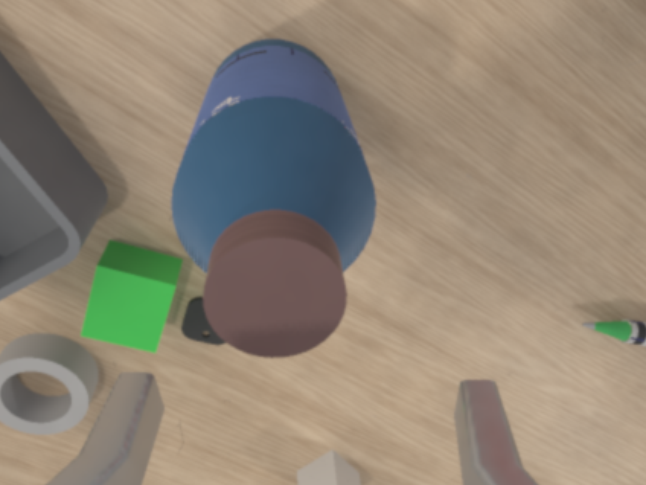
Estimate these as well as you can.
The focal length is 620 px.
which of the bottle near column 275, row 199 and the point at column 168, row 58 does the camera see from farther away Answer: The point at column 168, row 58, by depth.
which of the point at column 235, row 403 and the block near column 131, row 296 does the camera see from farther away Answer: The point at column 235, row 403, by depth.
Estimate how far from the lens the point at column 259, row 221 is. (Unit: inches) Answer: That's 5.1 inches.
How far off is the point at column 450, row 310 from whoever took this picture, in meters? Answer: 0.312 meters or so.
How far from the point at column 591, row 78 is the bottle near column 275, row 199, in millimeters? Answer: Around 184 millimeters, point to point.
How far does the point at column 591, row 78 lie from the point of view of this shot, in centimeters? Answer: Estimated at 26.0 centimeters.
